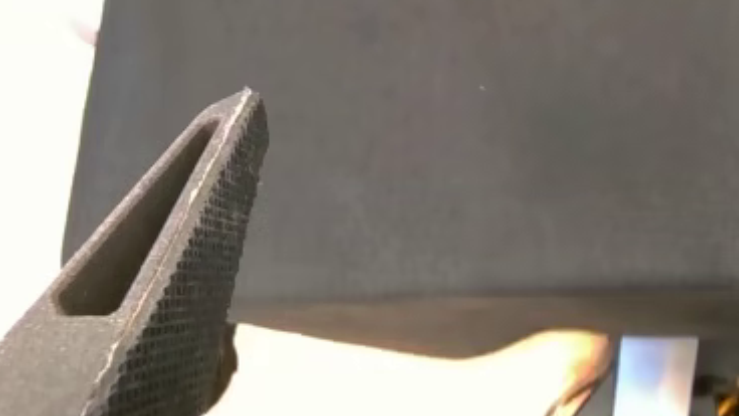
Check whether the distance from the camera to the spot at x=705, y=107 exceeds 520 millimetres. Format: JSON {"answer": false}
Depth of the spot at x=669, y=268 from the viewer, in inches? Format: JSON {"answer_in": 12.1}
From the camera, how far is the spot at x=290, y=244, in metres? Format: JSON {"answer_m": 0.358}
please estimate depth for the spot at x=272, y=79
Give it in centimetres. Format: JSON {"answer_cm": 38.7}
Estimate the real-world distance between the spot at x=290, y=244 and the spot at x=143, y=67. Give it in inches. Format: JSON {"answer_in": 5.9}
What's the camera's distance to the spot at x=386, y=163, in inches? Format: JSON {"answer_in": 14.0}
